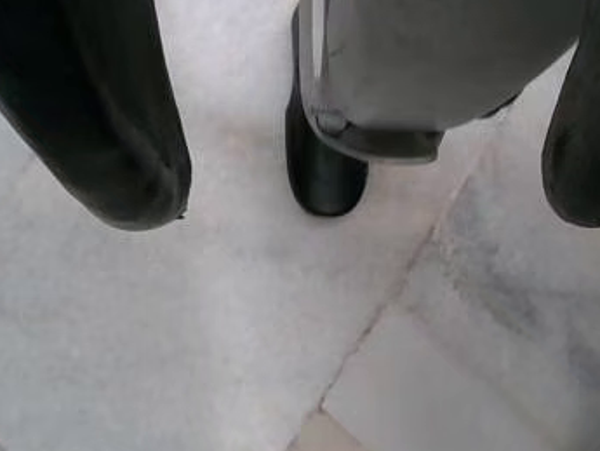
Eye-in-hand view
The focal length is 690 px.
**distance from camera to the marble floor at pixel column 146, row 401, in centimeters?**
57.7 centimeters.

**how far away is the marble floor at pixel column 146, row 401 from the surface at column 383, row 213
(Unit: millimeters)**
252 millimeters.

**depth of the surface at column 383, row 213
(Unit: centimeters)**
59.4 centimeters.

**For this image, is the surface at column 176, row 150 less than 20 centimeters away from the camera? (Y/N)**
Y.

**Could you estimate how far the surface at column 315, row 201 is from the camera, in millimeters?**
573 millimeters.

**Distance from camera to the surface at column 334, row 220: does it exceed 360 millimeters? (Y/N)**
Y.

